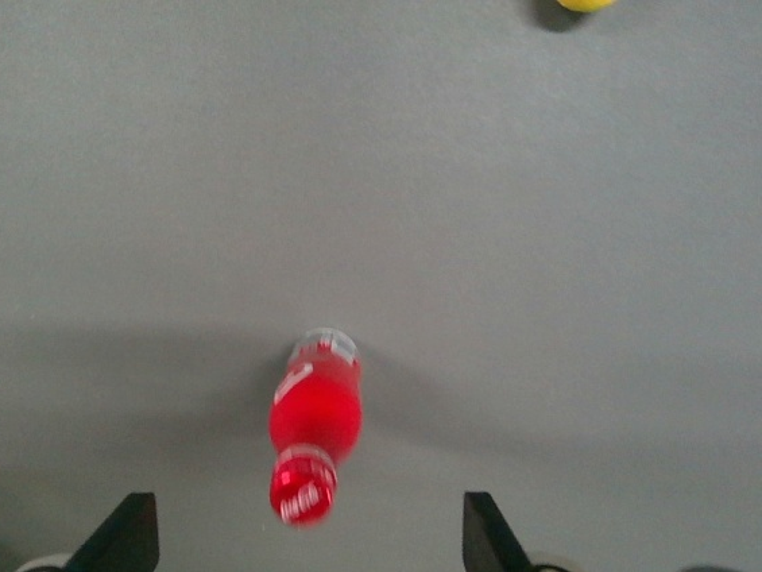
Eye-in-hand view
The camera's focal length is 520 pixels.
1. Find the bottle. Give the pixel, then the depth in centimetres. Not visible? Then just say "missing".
(313, 421), 24.2 centimetres
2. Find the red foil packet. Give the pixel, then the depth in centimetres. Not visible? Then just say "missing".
missing
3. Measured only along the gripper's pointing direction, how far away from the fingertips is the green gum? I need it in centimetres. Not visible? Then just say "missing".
missing
